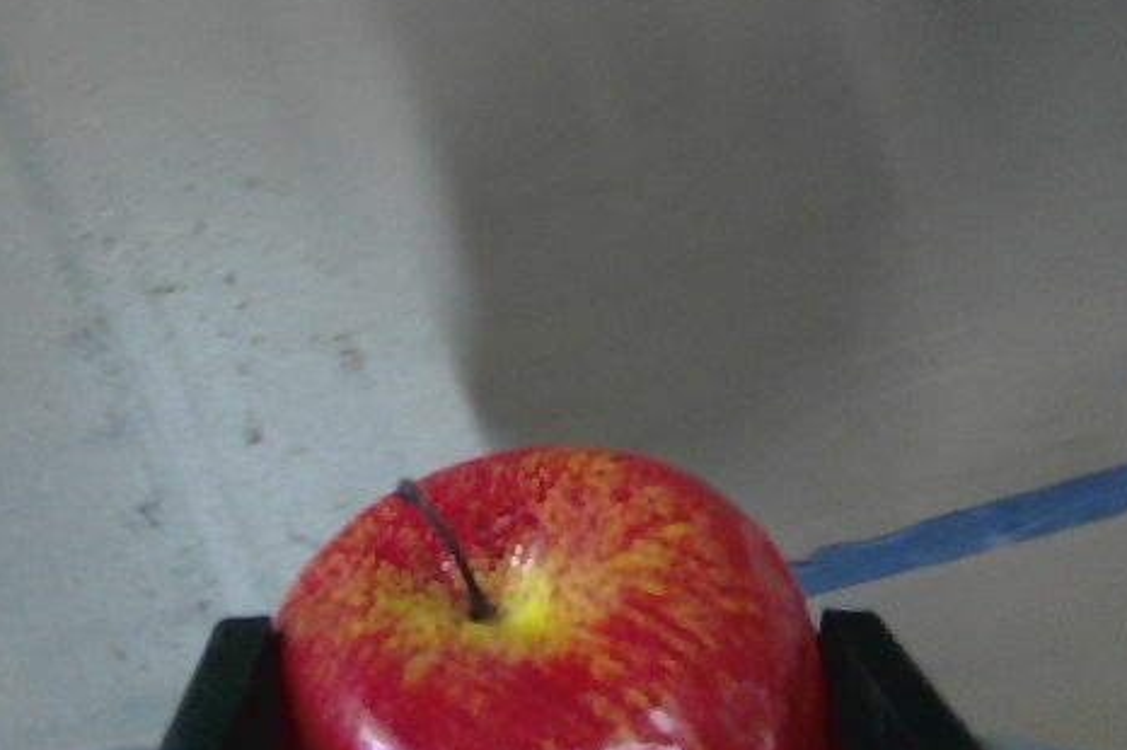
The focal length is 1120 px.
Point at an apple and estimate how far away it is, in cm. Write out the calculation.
Location: (555, 639)
Edges: (284, 641), (816, 641)
Span in the image = 816 - 284 = 532 px
Real span: about 6.4 cm
Distance from the camera = focal length * real span / span in the image = 1120 * 6.4 / 532 = 13.5 cm
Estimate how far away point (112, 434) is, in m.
0.226
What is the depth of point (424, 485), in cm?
15.1
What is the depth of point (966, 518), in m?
0.218
